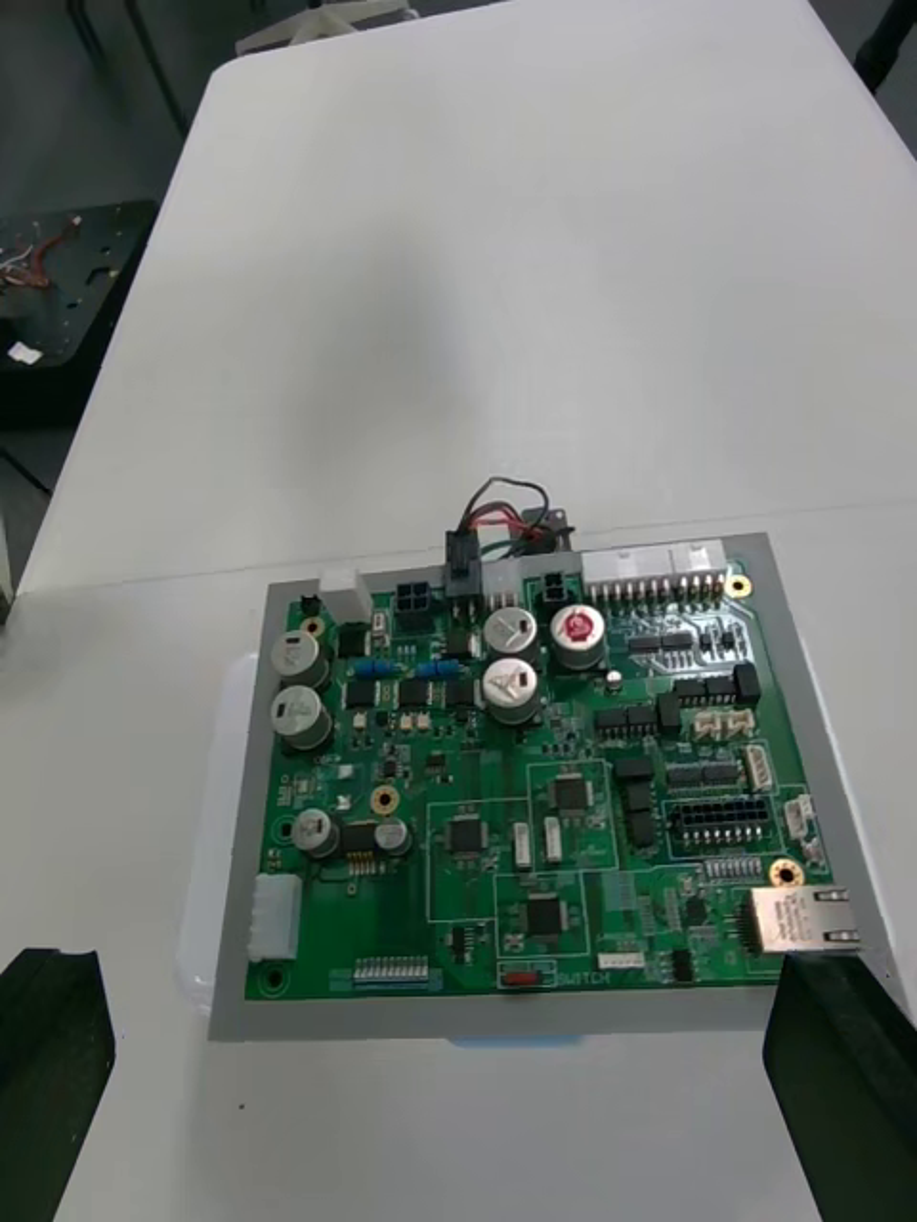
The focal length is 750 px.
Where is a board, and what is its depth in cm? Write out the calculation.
Position in the image: (467, 898)
Opposite edges: (268, 788), (803, 769)
Span in pixels = √((803 - 268)² + (788 - 769)²) = 535 px
Real span ≈ 17.2 cm
Depth = focal length · real span / span in pixels = 750 · 17.2 / 535 = 24.1 cm
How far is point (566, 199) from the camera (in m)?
0.68
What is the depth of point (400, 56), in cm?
91.7
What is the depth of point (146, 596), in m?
0.50
